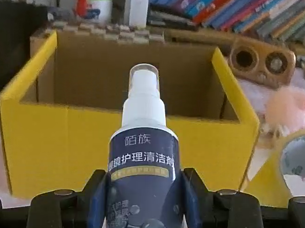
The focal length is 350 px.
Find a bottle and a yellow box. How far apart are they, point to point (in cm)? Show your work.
Bottle: pixel (143, 158), depth: about 13.1 cm
Yellow box: pixel (63, 144), depth: about 31.2 cm
Offset in the image plane: about 7.9 cm
Depth offset = 31.2 - 13.1 = 18.1 cm
Total distance = sqrt(offset in the image plane^2 + depth offset^2) = sqrt(7.9^2 + 18.1^2) = 19.7 cm
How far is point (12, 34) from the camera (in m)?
0.68
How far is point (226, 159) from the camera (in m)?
0.32
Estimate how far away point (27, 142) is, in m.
0.31
